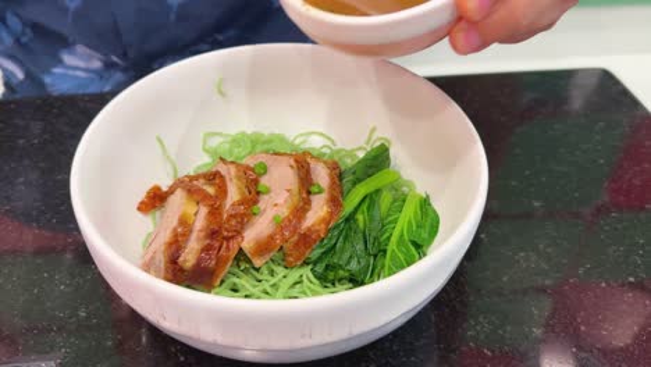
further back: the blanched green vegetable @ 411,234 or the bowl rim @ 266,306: the blanched green vegetable
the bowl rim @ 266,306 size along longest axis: 17.6 cm
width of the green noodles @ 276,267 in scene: 13.1 cm
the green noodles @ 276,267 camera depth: 55.0 cm
